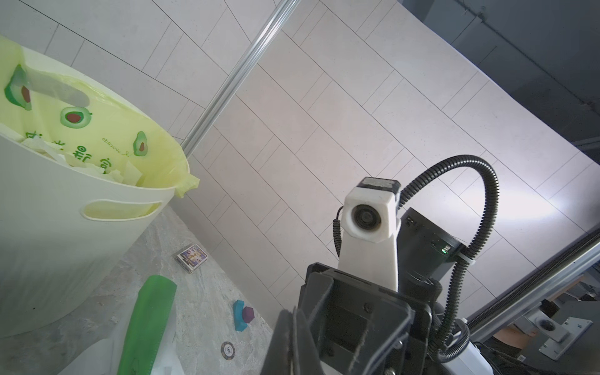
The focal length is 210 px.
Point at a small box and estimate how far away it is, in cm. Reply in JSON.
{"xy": [192, 257], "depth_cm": 62.8}
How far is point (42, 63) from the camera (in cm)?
29.6
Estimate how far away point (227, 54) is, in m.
0.625
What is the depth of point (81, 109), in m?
0.359
